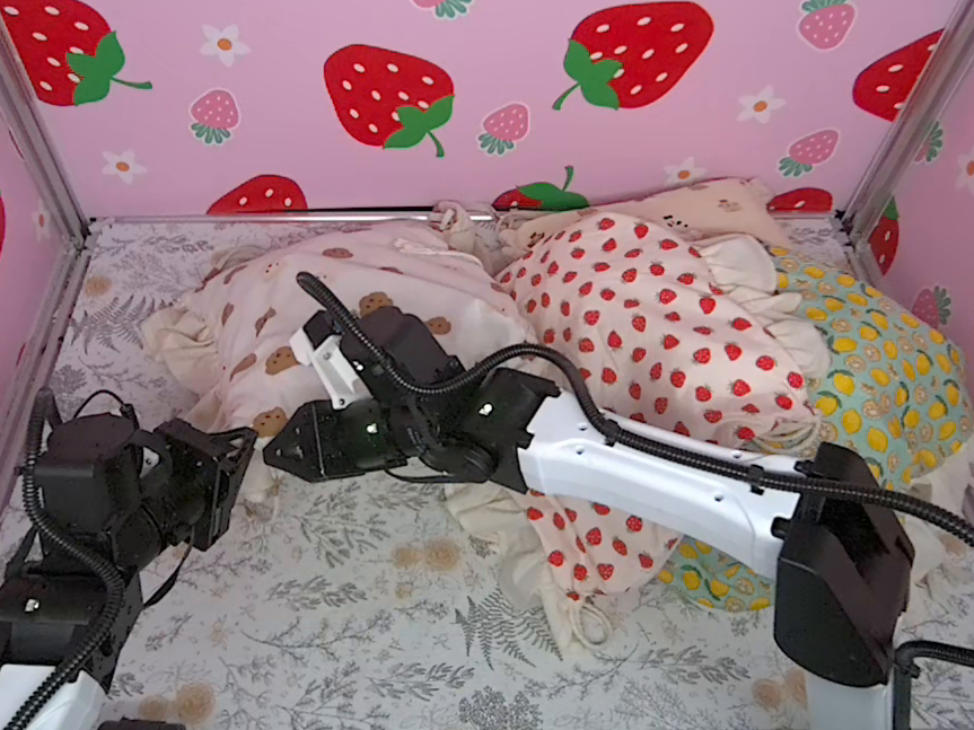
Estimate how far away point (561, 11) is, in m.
1.039
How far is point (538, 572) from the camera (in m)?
0.848
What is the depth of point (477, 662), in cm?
84.6
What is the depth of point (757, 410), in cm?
76.0
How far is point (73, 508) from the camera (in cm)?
54.8
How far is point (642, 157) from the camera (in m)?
1.208
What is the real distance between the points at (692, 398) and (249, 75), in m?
0.697
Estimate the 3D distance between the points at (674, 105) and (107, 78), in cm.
76.5
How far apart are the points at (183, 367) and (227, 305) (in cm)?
10.4
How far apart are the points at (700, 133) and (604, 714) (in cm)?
78.1
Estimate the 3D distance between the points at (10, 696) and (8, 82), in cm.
81.1
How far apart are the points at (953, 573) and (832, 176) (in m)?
0.587
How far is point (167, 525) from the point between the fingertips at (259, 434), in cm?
14.9
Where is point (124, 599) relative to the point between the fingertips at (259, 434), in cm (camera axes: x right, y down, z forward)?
-4.6, 7.5, -21.5
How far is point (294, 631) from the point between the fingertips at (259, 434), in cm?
24.5
